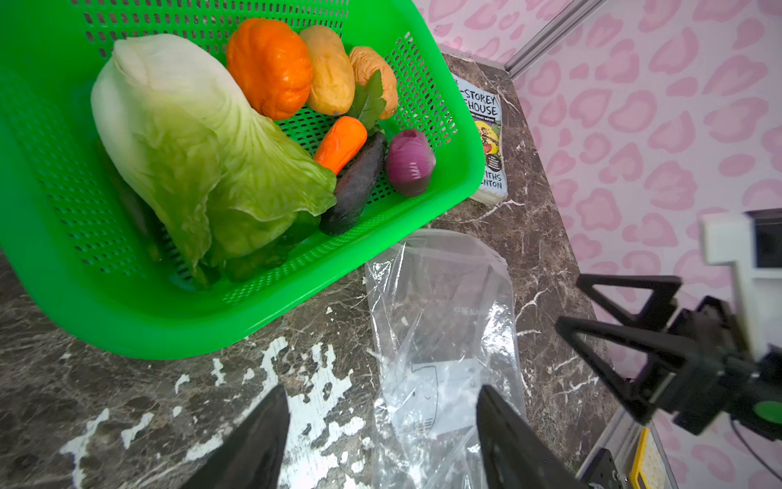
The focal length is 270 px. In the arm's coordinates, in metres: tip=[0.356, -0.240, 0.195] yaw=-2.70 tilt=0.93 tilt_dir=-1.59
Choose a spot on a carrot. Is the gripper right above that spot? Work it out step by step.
Carrot: at (343, 141)
Where the gripper would land: (270, 369)
Error right in the picture ≈ 0.040 m
Error up in the picture ≈ 0.213 m
Picture right, in the arm's axes = (cos(yaw), sin(yaw)) = (cos(-2.70), sin(-2.70)) = (-0.904, -0.427)
Picture up, in the arm's axes = (-sin(yaw), cos(yaw)) = (0.427, -0.904)
Move = error right · picture right + error up · picture up = 0.040 · (-0.904, -0.427) + 0.213 · (0.427, -0.904) = (0.055, -0.210) m
Goal = tip + move = (0.356, -0.240) + (0.055, -0.210) = (0.411, -0.450) m
Length of the move = √(0.055² + (-0.210)²) = 0.217 m
Lined up (within 0.02 m)? 0.217 ≥ 0.02, so no
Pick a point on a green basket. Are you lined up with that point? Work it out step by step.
Green basket: at (128, 302)
Where the gripper would land: (270, 369)
Error right in the picture ≈ -0.091 m
Error up in the picture ≈ 0.039 m
Picture right, in the arm's axes = (cos(yaw), sin(yaw)) = (cos(-2.70), sin(-2.70)) = (-0.904, -0.427)
Picture up, in the arm's axes = (-sin(yaw), cos(yaw)) = (0.427, -0.904)
Move = error right · picture right + error up · picture up = -0.091 · (-0.904, -0.427) + 0.039 · (0.427, -0.904) = (0.099, 0.004) m
Goal = tip + move = (0.356, -0.240) + (0.099, 0.004) = (0.455, -0.236) m
Length of the move = √(0.099² + 0.004²) = 0.099 m
Lined up (within 0.02 m)? 0.099 ≥ 0.02, so no
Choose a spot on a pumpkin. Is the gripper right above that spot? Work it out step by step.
Pumpkin: at (367, 62)
Where the gripper would land: (270, 369)
Error right in the picture ≈ 0.058 m
Error up in the picture ≈ 0.309 m
Picture right, in the arm's axes = (cos(yaw), sin(yaw)) = (cos(-2.70), sin(-2.70)) = (-0.904, -0.427)
Picture up, in the arm's axes = (-sin(yaw), cos(yaw)) = (0.427, -0.904)
Move = error right · picture right + error up · picture up = 0.058 · (-0.904, -0.427) + 0.309 · (0.427, -0.904) = (0.080, -0.304) m
Goal = tip + move = (0.356, -0.240) + (0.080, -0.304) = (0.436, -0.544) m
Length of the move = √(0.080² + (-0.304)²) = 0.314 m
Lined up (within 0.02 m)? 0.314 ≥ 0.02, so no
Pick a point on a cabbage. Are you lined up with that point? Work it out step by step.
Cabbage: at (226, 179)
Where the gripper would land: (270, 369)
Error right in the picture ≈ -0.058 m
Error up in the picture ≈ 0.105 m
Picture right, in the arm's axes = (cos(yaw), sin(yaw)) = (cos(-2.70), sin(-2.70)) = (-0.904, -0.427)
Picture up, in the arm's axes = (-sin(yaw), cos(yaw)) = (0.427, -0.904)
Move = error right · picture right + error up · picture up = -0.058 · (-0.904, -0.427) + 0.105 · (0.427, -0.904) = (0.097, -0.070) m
Goal = tip + move = (0.356, -0.240) + (0.097, -0.070) = (0.453, -0.310) m
Length of the move = √(0.097² + (-0.070)²) = 0.120 m
Lined up (within 0.02 m)? 0.120 ≥ 0.02, so no
